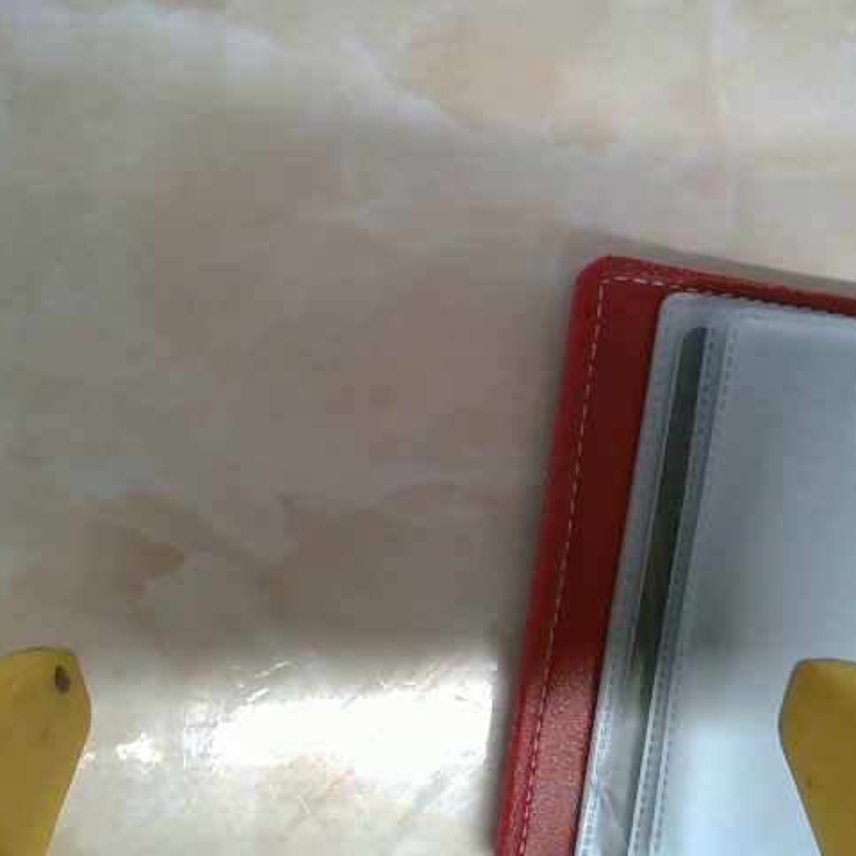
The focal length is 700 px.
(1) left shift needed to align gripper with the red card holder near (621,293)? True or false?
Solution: False.
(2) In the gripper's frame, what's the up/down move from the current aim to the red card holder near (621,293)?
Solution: 1.8 inches up in the tool frame.
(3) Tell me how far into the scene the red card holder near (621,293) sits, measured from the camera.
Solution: Estimated at 4.2 inches.
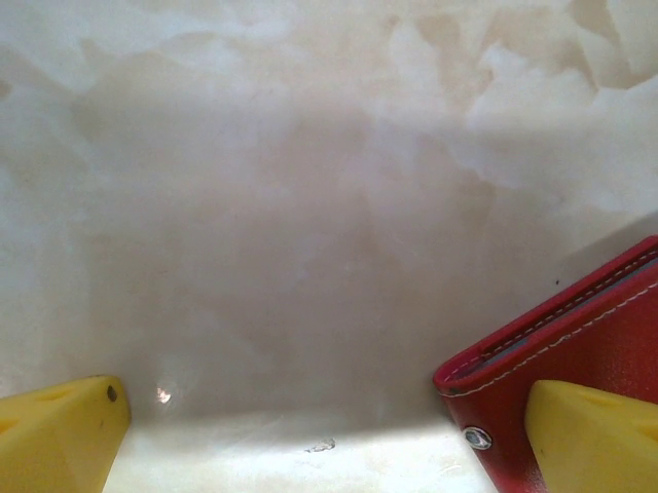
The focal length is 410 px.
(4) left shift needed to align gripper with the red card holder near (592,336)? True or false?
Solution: False.
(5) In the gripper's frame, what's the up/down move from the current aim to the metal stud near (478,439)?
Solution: 0.5 inches down in the tool frame.
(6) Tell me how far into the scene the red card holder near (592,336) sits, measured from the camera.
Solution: Estimated at 3.6 inches.
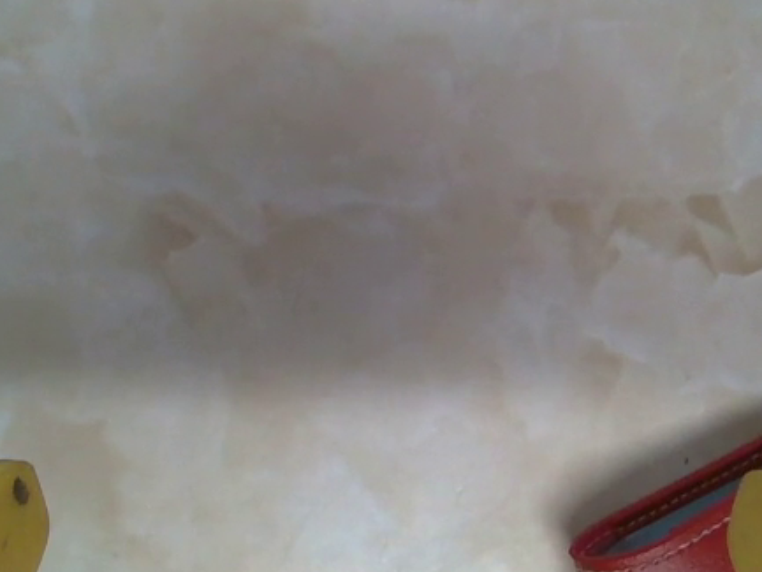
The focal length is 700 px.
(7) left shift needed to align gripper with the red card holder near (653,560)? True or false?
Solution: False.
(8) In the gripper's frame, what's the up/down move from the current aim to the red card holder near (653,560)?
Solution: 2.1 inches down in the tool frame.
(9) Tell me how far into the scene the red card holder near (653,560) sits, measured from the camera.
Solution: Estimated at 5.9 inches.
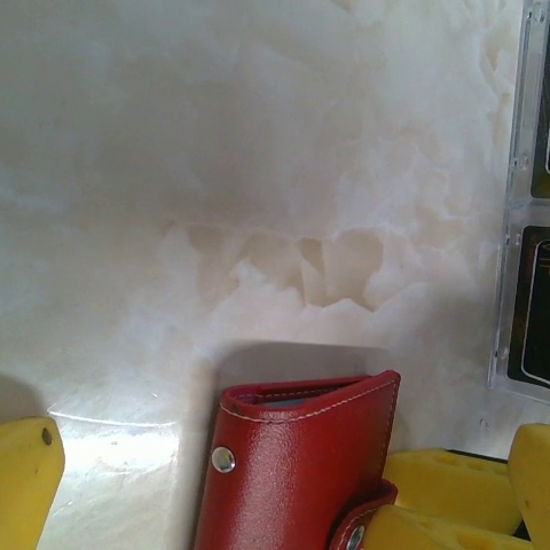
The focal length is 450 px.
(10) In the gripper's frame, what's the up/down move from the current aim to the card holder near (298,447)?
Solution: 0.9 inches down in the tool frame.
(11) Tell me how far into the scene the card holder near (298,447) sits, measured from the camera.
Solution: Estimated at 4.8 inches.
